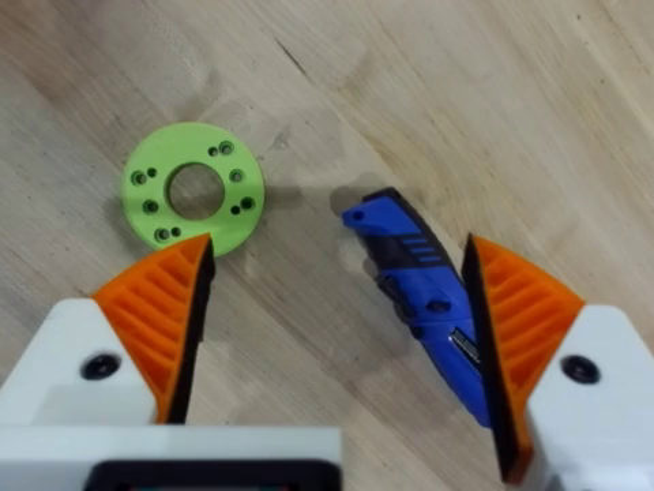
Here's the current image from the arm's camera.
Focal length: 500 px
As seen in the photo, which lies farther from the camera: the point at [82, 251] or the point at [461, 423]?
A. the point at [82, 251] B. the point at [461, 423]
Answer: B
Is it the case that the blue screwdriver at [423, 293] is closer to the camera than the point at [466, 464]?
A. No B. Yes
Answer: B
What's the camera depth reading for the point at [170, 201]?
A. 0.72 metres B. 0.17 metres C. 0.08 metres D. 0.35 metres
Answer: D
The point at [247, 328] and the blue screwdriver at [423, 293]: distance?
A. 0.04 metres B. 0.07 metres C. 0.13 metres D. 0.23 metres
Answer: C
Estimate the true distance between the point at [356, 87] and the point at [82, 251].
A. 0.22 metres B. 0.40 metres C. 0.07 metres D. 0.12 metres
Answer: A
